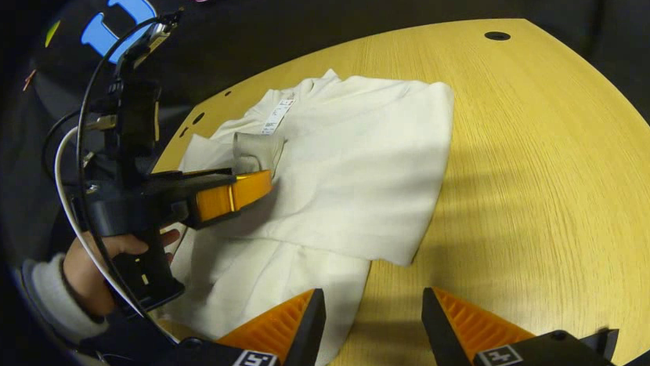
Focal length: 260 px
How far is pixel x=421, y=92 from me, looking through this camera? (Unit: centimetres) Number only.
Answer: 28.1
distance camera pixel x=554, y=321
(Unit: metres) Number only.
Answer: 0.105
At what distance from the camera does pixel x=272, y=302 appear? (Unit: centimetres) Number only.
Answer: 22.8
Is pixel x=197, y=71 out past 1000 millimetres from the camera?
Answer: No
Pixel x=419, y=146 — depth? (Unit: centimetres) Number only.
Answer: 24.4
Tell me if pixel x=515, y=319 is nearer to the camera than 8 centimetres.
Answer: No
